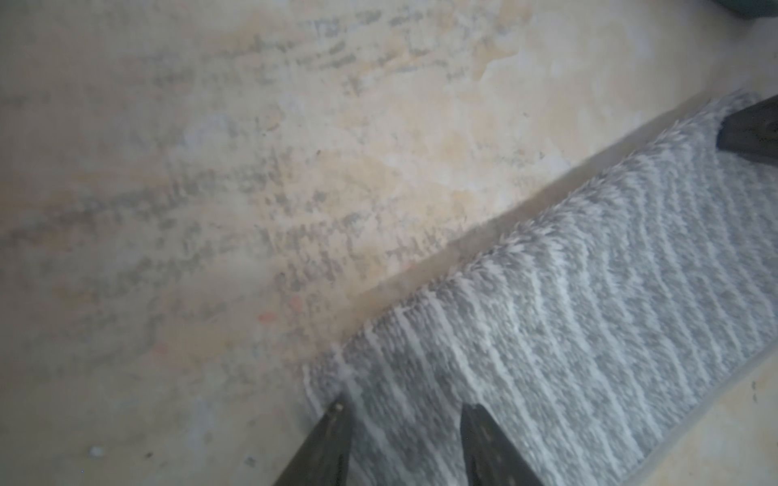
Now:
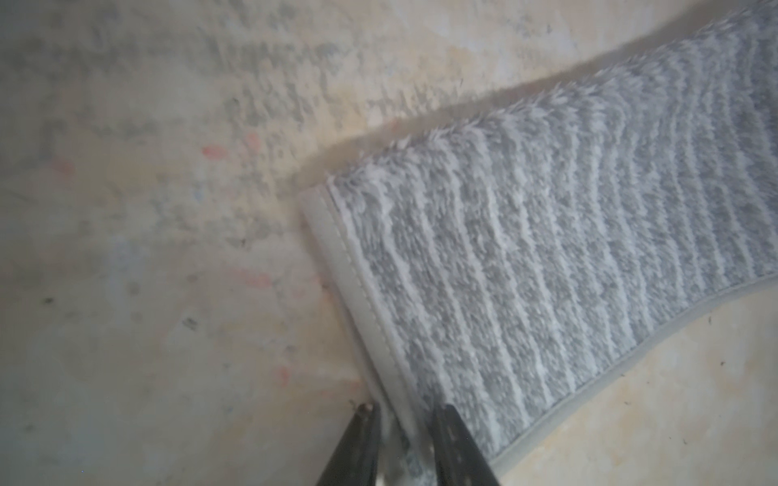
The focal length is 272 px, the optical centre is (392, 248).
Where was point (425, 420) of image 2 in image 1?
out of view
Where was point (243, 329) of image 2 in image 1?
hidden
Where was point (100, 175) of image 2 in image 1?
[186, 350]
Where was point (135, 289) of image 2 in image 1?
[210, 438]
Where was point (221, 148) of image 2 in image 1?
[272, 313]
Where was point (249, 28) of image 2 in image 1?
[290, 216]
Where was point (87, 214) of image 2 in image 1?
[177, 382]
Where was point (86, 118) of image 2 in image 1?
[177, 309]
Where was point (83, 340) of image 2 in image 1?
[173, 484]
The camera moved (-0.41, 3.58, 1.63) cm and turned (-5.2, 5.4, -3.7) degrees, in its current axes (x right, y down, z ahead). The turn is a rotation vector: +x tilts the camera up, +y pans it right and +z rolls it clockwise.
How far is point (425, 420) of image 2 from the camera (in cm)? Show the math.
Match in image 1: out of view, so can't triangulate
Depth ≈ 8.9 cm
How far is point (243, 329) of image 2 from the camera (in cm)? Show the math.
Match in image 1: hidden, so can't triangulate
Depth ≈ 7.9 cm
